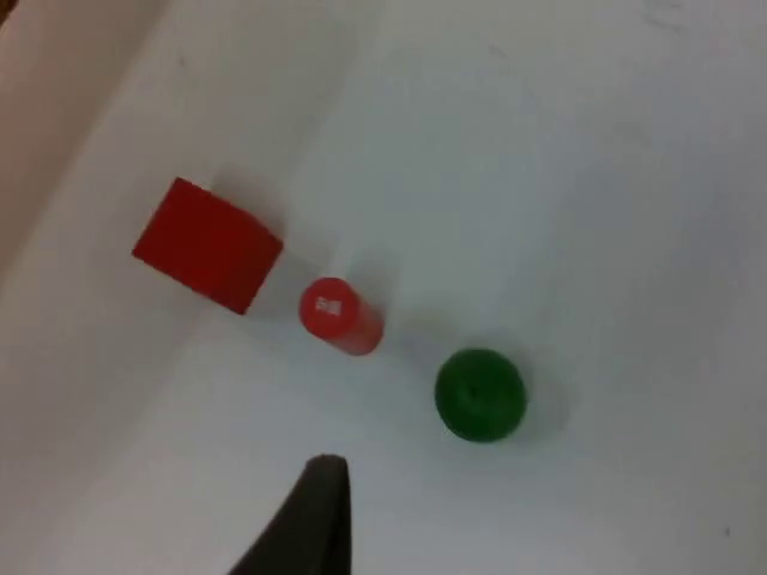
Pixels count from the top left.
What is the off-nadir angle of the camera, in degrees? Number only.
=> 18
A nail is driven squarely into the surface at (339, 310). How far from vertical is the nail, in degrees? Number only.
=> 10
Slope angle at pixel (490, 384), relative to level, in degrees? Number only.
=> 17
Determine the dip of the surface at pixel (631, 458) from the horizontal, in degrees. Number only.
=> 0
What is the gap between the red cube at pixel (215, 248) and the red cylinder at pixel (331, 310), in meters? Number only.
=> 0.050
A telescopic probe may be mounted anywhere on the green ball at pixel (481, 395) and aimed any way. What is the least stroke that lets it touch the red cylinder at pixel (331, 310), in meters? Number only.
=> 0.039
